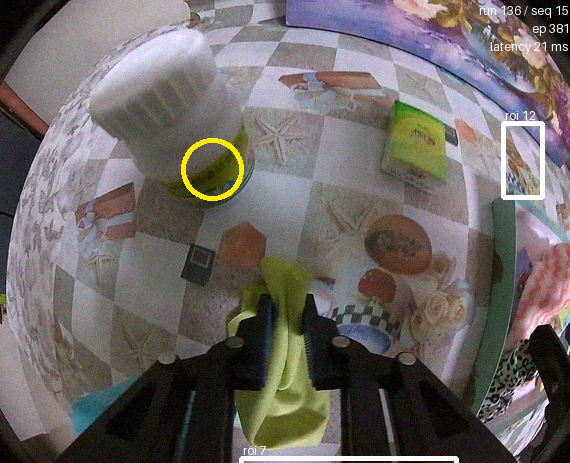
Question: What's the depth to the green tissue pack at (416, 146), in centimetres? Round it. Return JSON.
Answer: {"answer_cm": 12}

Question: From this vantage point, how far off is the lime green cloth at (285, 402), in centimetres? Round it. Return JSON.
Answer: {"answer_cm": 11}

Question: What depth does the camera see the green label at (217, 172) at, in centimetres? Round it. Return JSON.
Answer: {"answer_cm": 10}

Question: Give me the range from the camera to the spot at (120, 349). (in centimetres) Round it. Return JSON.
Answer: {"answer_cm": 13}

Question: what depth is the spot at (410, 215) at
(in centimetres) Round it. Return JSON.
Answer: {"answer_cm": 14}

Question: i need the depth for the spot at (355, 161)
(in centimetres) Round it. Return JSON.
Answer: {"answer_cm": 15}

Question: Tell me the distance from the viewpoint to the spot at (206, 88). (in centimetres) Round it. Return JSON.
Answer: {"answer_cm": 6}

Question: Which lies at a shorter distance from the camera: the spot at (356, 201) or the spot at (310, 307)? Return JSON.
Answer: {"answer": "spot at (310, 307)"}

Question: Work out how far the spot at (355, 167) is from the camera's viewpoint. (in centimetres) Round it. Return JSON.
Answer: {"answer_cm": 14}

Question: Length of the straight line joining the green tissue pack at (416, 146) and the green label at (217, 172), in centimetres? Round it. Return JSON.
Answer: {"answer_cm": 13}

